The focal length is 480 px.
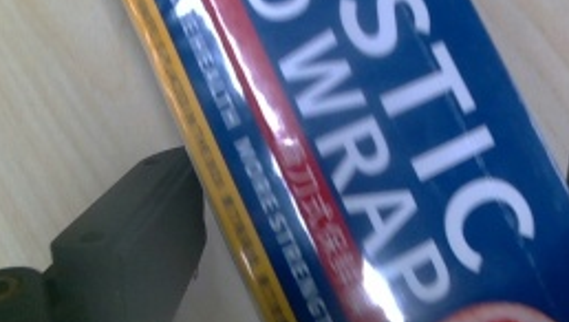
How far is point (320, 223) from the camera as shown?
6.6 cm

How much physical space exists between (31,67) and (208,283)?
0.069 metres

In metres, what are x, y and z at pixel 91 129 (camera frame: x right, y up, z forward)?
(-0.047, 0.008, 0.123)

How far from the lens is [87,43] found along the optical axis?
0.126 meters

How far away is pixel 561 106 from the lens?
0.119 m

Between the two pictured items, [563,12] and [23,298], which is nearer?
[23,298]

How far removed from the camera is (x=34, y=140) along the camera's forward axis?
124mm

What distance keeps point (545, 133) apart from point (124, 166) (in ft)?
0.351

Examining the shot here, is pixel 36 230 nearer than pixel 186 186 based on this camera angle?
No

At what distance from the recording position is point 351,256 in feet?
0.214

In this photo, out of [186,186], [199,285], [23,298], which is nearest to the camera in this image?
[23,298]

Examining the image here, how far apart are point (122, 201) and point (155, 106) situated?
50 mm

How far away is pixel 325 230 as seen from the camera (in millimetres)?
66

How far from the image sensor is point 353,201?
0.214 ft

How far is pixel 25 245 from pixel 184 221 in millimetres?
57

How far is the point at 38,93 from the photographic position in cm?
12.5

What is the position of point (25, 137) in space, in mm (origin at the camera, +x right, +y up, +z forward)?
(-62, 6, 124)

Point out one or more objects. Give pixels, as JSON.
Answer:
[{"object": "box", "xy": [358, 133]}]
